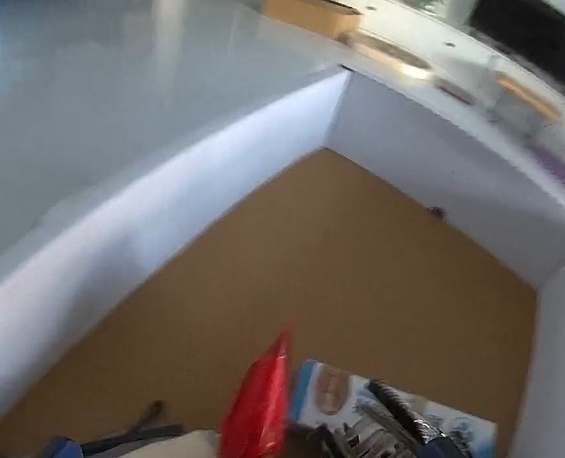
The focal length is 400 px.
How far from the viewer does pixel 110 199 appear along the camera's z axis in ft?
0.69

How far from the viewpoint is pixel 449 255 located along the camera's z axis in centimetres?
34.1

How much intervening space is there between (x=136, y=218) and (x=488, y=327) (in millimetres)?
279

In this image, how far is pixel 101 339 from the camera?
213mm

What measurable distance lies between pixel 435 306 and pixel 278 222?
0.14m

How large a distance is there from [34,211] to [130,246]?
0.13m

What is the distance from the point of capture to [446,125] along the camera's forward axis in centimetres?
35.1

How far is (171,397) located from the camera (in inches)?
7.72

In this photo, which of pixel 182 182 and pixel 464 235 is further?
pixel 464 235

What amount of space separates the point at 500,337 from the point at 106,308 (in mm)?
301

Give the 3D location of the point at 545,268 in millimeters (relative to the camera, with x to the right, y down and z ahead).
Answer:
(271, 24, 348)

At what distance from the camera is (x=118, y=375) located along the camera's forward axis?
0.656 feet

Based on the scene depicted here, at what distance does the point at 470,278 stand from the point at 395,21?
3.08m

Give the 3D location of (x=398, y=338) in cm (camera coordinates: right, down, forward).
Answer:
(8.1, 7.3, 26.1)

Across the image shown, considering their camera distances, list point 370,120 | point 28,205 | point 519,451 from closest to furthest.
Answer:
point 519,451 < point 28,205 < point 370,120

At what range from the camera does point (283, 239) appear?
30.1cm

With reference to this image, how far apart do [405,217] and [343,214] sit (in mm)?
66

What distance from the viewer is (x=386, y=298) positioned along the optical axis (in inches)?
11.16

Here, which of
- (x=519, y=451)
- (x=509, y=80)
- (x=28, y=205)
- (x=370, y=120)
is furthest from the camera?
(x=509, y=80)

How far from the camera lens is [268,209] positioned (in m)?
0.32

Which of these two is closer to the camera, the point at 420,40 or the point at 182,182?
the point at 182,182

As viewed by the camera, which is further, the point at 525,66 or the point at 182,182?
the point at 525,66

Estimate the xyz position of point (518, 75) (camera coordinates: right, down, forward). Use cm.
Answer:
(169.0, -121.1, 238.9)
